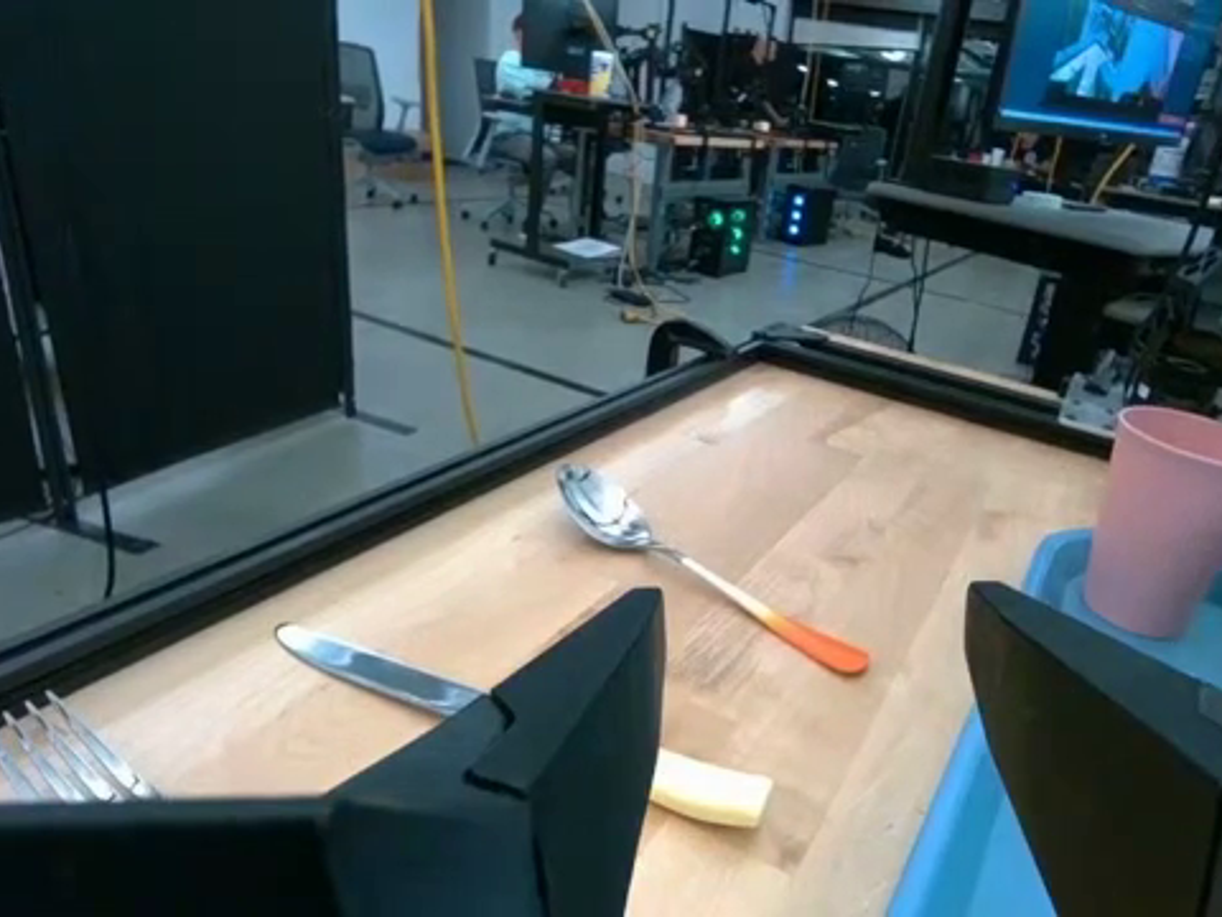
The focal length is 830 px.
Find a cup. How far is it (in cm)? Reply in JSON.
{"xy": [1197, 472], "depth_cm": 39.5}
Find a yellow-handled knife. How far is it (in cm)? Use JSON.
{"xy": [716, 793], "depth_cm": 29.1}
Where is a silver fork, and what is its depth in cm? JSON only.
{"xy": [82, 773], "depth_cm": 25.6}
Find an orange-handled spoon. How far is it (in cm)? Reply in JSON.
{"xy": [604, 510], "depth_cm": 44.9}
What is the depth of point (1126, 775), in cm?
7.0
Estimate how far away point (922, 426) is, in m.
0.718
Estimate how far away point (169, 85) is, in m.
1.614
